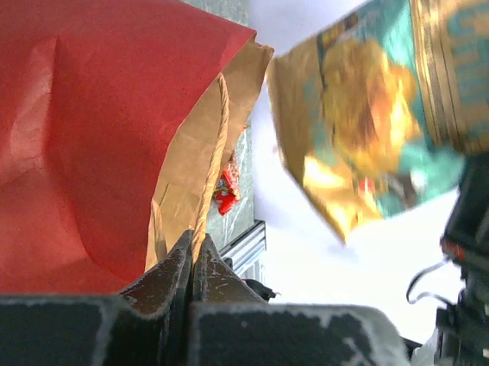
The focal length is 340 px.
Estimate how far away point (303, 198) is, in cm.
85.8
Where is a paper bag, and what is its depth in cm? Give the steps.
Pixel: (363, 153)
Edge pixels: (354, 11), (440, 194)
Span in the image = √((440 - 354)² + (194 - 11)²) = 202 px
True span ≈ 17.1 cm
Distance from the camera = focal length · true span / span in the image = 340 · 17.1 / 202 = 28.8 cm
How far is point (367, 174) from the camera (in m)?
0.290
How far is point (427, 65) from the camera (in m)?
0.250
